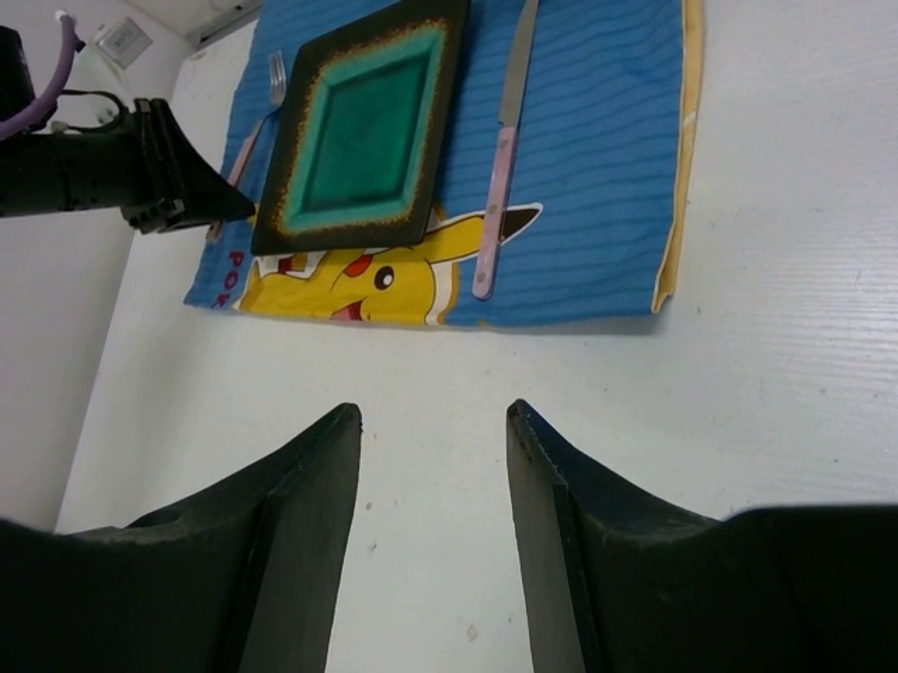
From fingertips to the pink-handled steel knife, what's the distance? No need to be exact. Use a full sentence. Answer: Distance from the claw tips to the pink-handled steel knife is estimated at 305mm.
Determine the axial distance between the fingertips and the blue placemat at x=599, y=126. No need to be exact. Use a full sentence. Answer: The forward distance from the fingertips along the approach axis to the blue placemat is 218mm.
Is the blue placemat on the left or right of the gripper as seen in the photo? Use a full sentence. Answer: For alignment with the blue placemat, the direction of travel is right.
